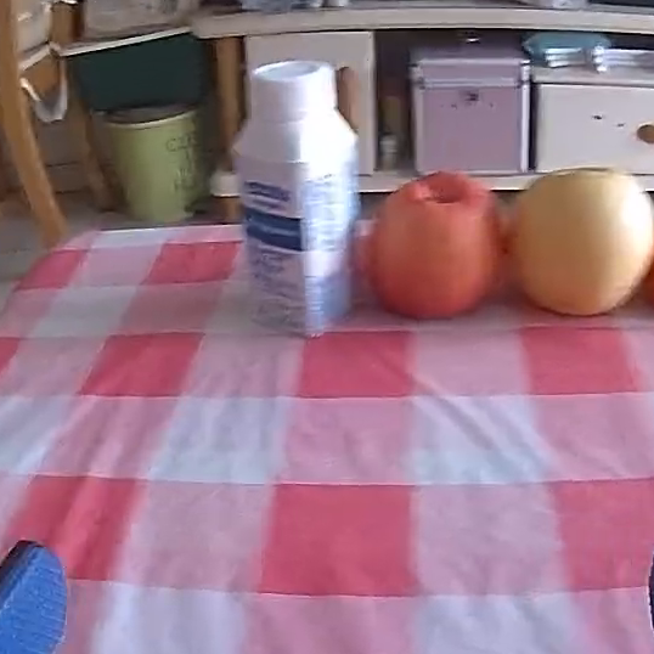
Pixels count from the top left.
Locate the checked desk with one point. 359,508
